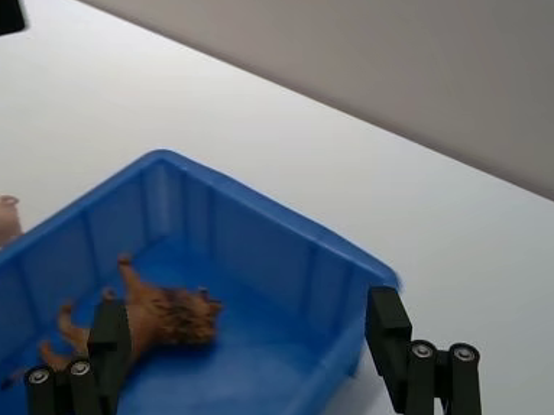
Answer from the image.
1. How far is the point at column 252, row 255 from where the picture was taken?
Estimated at 36.1 cm.
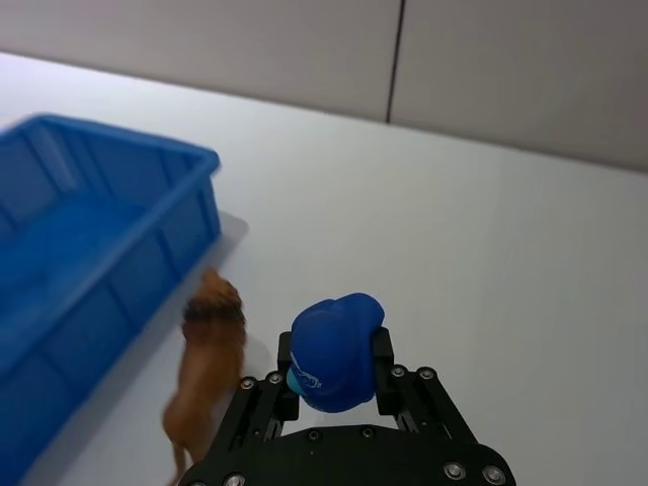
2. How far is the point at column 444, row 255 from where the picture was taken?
Estimated at 32.3 cm.
